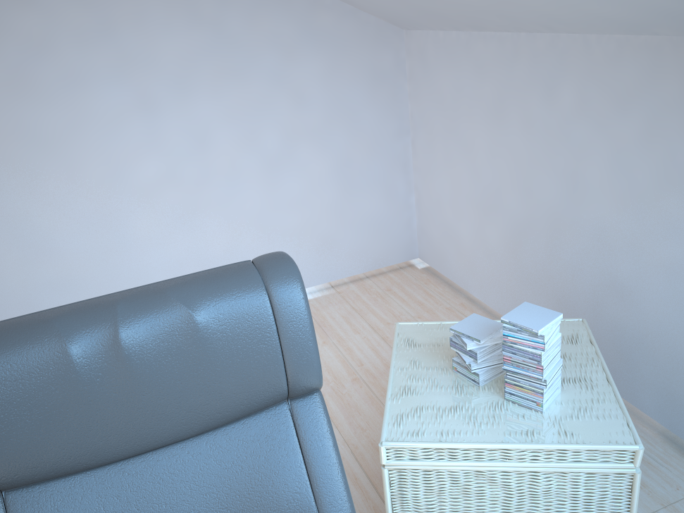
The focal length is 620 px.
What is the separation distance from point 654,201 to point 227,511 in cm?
183

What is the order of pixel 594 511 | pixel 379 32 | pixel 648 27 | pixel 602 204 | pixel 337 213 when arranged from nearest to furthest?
1. pixel 594 511
2. pixel 648 27
3. pixel 602 204
4. pixel 379 32
5. pixel 337 213

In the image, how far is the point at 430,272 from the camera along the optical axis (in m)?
4.11

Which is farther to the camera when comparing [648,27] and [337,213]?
[337,213]

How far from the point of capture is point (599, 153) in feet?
8.03

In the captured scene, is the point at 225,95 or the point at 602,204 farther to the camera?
the point at 225,95

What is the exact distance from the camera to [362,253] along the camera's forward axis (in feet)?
13.3

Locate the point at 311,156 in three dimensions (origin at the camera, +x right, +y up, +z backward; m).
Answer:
(-0.18, 0.60, -3.72)

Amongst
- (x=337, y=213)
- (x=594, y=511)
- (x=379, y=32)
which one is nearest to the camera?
(x=594, y=511)

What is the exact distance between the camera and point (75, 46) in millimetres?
3071

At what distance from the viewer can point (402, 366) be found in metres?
2.23

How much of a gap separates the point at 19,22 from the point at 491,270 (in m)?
2.66

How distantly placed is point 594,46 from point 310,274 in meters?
2.18

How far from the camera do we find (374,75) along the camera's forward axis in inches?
146

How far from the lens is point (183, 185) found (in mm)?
3489

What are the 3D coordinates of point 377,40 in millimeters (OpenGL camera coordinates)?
(204, 1252, -3633)

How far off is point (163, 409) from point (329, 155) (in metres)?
2.71

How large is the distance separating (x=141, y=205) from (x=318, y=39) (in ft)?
4.43

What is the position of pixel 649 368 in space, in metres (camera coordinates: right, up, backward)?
(1.21, -0.44, -2.47)

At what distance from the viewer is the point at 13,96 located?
3.04 m

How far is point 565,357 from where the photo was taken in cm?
216

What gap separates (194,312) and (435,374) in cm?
117

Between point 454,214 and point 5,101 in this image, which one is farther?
point 454,214
